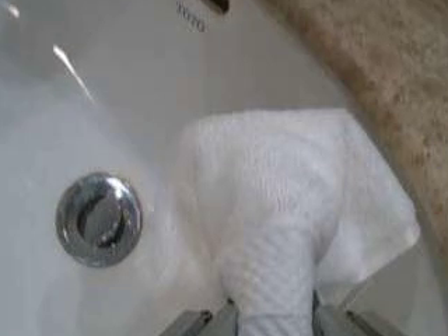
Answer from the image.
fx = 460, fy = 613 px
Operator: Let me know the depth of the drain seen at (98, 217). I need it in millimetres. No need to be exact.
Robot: 341 millimeters
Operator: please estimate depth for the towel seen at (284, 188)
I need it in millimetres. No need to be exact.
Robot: 186 millimeters
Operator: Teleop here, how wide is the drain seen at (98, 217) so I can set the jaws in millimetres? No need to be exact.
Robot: 61 millimeters
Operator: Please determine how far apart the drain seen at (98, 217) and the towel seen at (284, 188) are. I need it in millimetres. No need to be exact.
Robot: 202 millimeters
